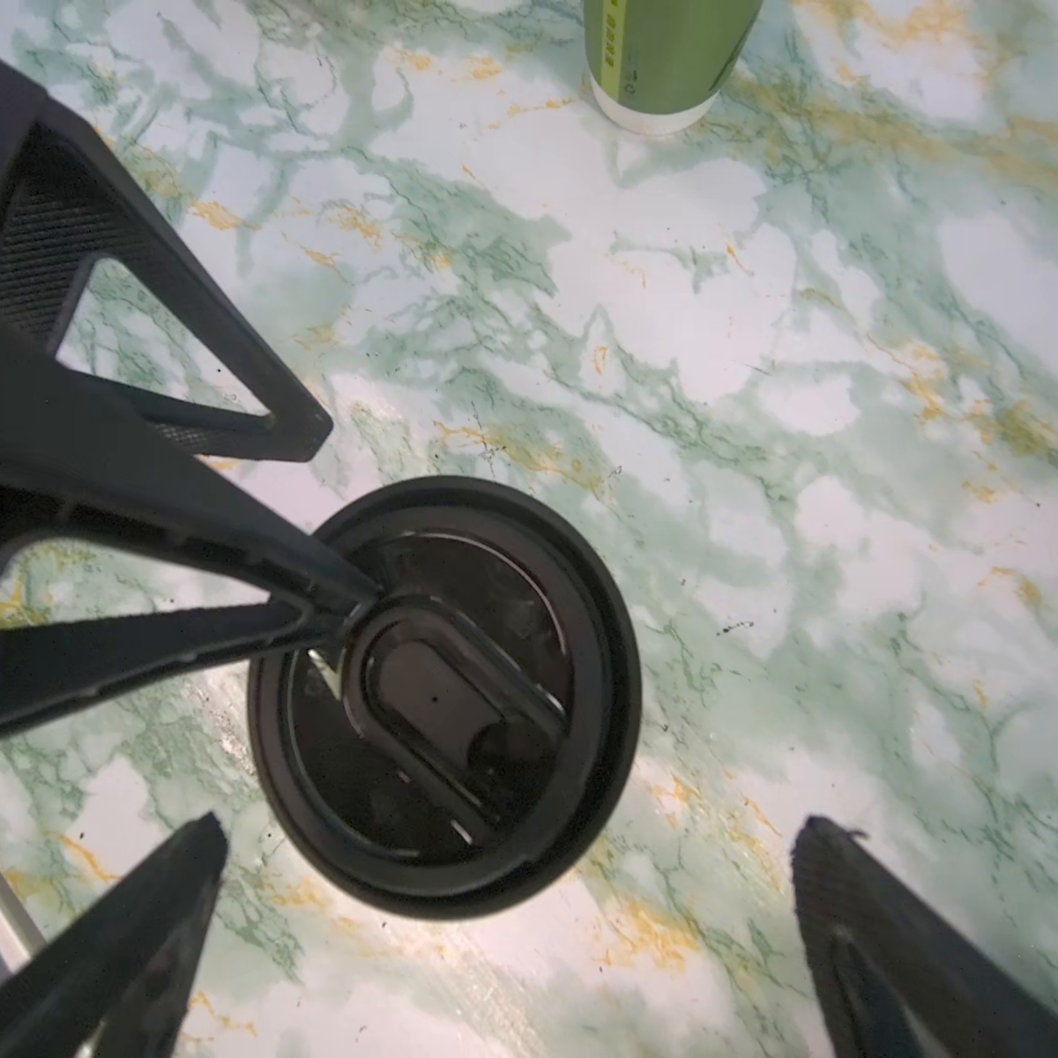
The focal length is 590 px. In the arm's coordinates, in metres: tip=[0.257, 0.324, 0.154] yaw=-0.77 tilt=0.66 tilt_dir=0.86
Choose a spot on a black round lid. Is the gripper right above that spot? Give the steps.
Black round lid: pixel (441, 736)
Where the gripper would land: (497, 817)
Error right in the picture ≈ -0.012 m
Error up in the picture ≈ 0.014 m
Picture right, in the arm's axes = (cos(yaw), sin(yaw)) = (cos(-0.77), sin(-0.77)) = (0.718, -0.696)
Picture up, in the arm's axes = (-sin(yaw), cos(yaw)) = (0.696, 0.718)
Move = error right × picture right + error up × picture up = -0.012 × (0.718, -0.696) + 0.014 × (0.696, 0.718) = (0.001, 0.018) m
Target = tip + move = (0.257, 0.324) + (0.001, 0.018) = (0.258, 0.342) m
Distance to move = √(0.001² + 0.018²) = 0.018 m
Lined up (within 0.02 m)? 0.018 < 0.02, so yes
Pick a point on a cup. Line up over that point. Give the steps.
Cup: pixel (659, 46)
Where the gripper would land: (497, 817)
Error right in the picture ≈ 0.056 m
Error up in the picture ≈ 0.238 m
Picture right, in the arm's axes = (cos(yaw), sin(yaw)) = (cos(-0.77), sin(-0.77)) = (0.718, -0.696)
Picture up, in the arm's axes = (-sin(yaw), cos(yaw)) = (0.696, 0.718)
Move = error right × picture right + error up × picture up = 0.056 × (0.718, -0.696) + 0.238 × (0.696, 0.718) = (0.206, 0.132) m
Target = tip + move = (0.257, 0.324) + (0.206, 0.132) = (0.463, 0.456) m
Distance to move = √(0.206² + 0.132²) = 0.245 m
Lined up before moving (within 0.02 m)? 0.245 ≥ 0.02, so no
